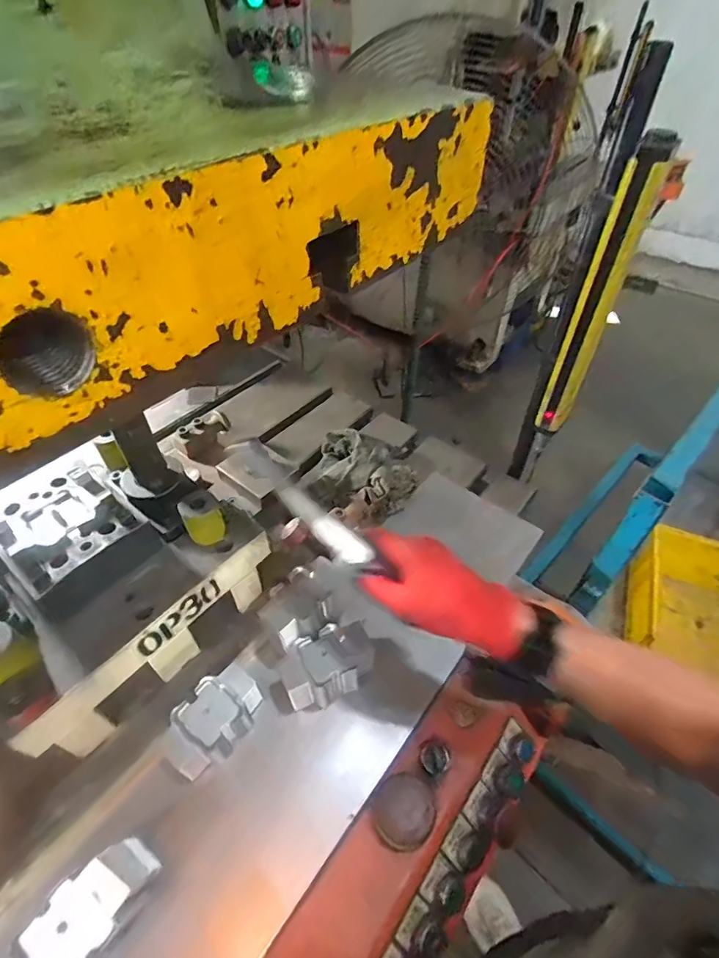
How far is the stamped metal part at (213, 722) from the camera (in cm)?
50.2
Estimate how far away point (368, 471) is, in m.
0.72
